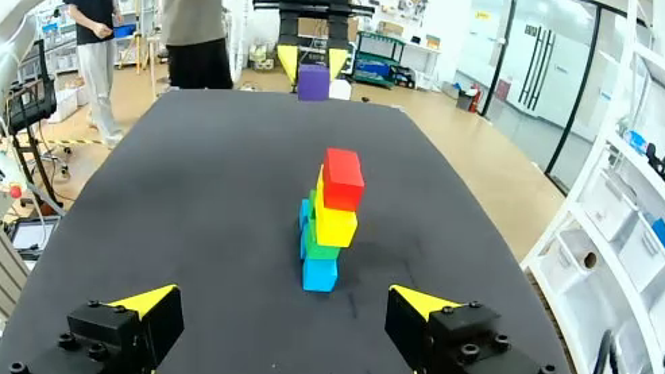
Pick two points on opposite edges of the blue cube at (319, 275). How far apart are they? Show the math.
Physical size ≈ 3.4 cm
Opposite edges: (302, 274), (336, 276)
Apparent size = √((336 - 302)² + (276 - 274)²) = 34 px
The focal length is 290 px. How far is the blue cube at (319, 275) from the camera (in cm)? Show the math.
Distance = focal length × physical size / apparent size = 290 × 3.4 / 34 = 29.0 cm
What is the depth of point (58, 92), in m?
2.121
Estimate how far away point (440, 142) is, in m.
2.614
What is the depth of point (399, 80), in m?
4.181
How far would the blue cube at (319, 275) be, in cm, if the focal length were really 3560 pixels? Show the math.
Distance = focal length × physical size / apparent size = 3560 × 3.4 / 34 = 356.0 cm
